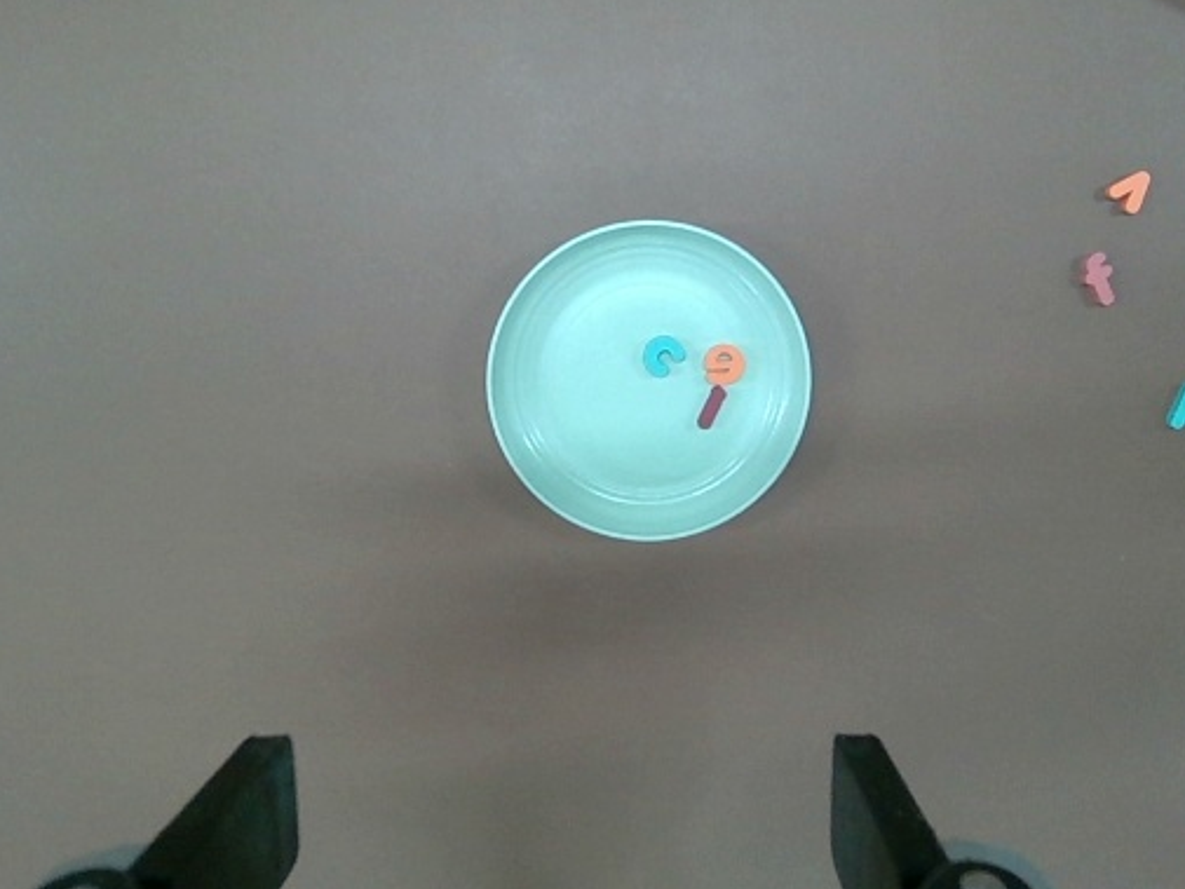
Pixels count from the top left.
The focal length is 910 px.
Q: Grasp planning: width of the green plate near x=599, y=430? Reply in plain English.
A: The green plate near x=599, y=430 has a width of 19.7 cm.
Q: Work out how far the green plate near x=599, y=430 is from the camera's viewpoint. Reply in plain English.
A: Seen from the camera, the green plate near x=599, y=430 lies at a depth of 57.5 cm.
